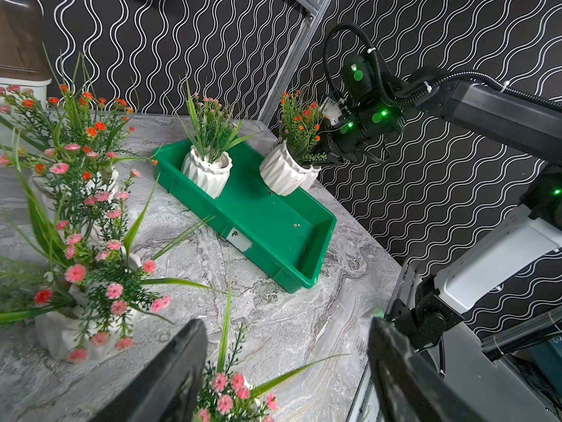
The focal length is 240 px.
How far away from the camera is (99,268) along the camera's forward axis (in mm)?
205

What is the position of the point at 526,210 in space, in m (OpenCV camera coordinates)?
(0.371, -0.001, 0.343)

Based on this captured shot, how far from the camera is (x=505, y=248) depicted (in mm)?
362

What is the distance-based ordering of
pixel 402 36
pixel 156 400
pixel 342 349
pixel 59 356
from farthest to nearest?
pixel 402 36, pixel 342 349, pixel 59 356, pixel 156 400

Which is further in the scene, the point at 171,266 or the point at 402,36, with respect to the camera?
the point at 402,36

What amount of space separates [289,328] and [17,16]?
52.6cm

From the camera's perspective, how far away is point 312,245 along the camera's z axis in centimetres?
54.9

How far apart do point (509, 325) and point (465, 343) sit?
0.133 m

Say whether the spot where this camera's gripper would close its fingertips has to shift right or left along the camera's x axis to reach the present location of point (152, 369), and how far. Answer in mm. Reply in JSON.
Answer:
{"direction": "left", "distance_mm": 40}

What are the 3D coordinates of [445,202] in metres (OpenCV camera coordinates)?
(0.482, -0.023, 0.670)

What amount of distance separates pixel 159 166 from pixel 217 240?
0.165 meters

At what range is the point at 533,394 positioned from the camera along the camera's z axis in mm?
653

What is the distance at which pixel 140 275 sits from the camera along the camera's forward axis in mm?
218

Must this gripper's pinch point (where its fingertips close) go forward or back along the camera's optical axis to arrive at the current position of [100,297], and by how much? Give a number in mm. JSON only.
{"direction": "forward", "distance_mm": 104}

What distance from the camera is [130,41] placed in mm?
503

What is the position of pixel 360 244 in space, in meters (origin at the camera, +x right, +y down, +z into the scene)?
(0.240, 0.093, 0.703)

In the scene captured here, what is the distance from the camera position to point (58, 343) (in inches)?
9.24

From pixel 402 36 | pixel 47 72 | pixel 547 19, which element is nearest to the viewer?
pixel 47 72

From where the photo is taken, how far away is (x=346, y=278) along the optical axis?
0.572 metres

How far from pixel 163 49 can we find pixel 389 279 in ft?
2.647

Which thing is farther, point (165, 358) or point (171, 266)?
point (171, 266)

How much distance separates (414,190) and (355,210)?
20.4 centimetres

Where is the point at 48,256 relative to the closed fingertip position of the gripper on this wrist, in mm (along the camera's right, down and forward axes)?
(-185, -12, 96)

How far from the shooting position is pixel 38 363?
25.0cm

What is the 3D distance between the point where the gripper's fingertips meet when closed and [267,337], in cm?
31.8

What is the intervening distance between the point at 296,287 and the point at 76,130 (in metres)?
0.378

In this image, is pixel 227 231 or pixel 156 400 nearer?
pixel 156 400
